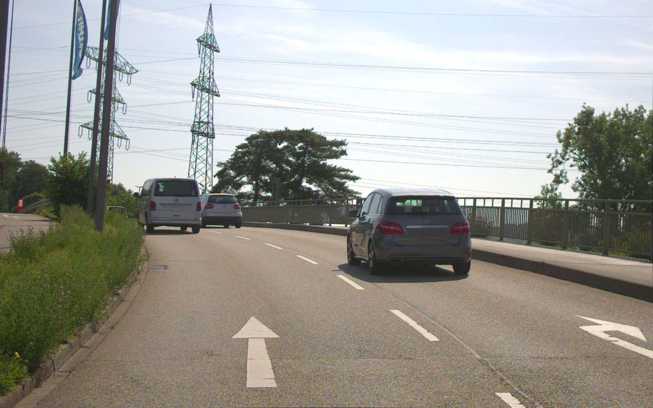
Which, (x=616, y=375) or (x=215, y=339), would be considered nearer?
(x=616, y=375)

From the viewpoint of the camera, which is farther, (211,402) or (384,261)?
(384,261)

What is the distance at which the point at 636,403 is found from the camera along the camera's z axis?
834 cm

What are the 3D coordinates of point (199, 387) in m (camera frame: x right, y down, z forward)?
(-0.96, 1.44, 8.96)

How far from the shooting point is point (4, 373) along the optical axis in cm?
800

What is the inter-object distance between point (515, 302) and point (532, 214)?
1586 centimetres

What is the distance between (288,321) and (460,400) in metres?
5.19

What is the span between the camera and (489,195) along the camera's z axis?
34.9 meters

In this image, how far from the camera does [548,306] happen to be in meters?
15.3

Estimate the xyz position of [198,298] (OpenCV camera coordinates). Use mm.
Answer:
(-1756, 1358, 16216)

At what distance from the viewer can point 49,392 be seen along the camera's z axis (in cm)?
874

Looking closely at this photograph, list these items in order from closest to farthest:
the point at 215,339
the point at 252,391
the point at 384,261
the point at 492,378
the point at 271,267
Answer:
the point at 252,391 → the point at 492,378 → the point at 215,339 → the point at 384,261 → the point at 271,267

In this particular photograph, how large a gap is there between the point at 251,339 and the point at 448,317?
9.89 feet

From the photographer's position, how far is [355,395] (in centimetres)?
868

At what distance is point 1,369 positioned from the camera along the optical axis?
26.0 ft

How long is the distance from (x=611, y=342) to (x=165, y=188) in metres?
29.0

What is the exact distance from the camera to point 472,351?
1106cm

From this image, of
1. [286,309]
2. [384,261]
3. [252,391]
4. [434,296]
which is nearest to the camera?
[252,391]

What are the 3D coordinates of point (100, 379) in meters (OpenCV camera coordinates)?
(-1.81, 1.44, 9.41)

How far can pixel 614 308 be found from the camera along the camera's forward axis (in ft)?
49.4

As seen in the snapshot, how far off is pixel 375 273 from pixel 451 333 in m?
8.65

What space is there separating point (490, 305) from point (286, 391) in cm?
697

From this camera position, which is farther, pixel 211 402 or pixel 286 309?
pixel 286 309
